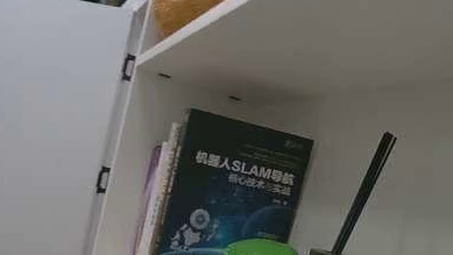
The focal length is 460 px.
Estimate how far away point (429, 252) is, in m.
0.474
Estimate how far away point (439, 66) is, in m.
0.465
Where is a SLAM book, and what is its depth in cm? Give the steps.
Pixel: (232, 189)
Endpoints: (161, 194), (292, 228)
Size in the image = sqrt((292 - 161)**2 + (228 - 194)**2) = 135 px
Real size ~ 20.1 cm
Depth = focal length * real size / size in the image = 460 * 20.1 / 135 = 68.5 cm
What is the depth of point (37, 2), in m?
2.046
